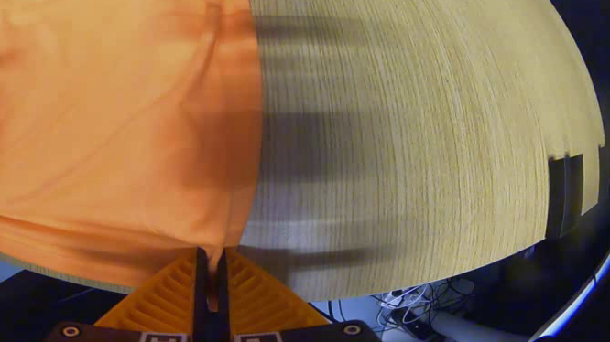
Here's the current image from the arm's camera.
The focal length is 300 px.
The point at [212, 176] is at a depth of 13.7 centimetres.
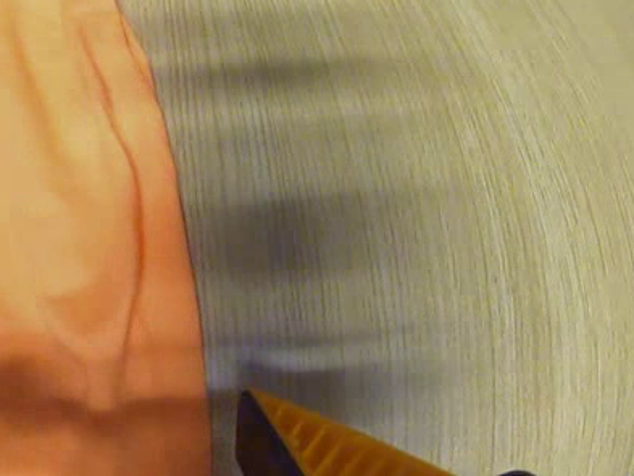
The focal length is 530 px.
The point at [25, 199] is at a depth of 18.3 centimetres.
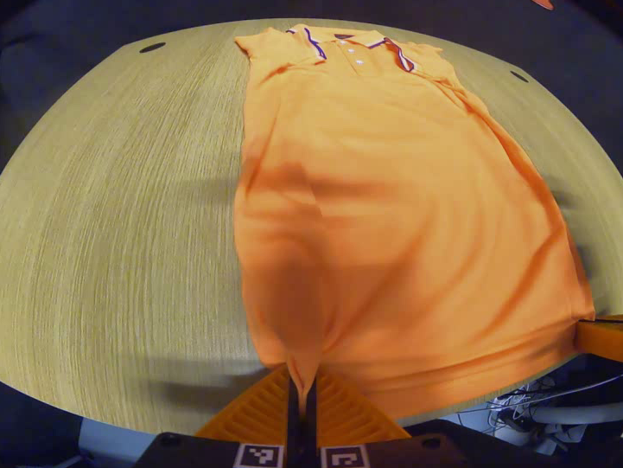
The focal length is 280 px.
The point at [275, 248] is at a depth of 16.7 centimetres.
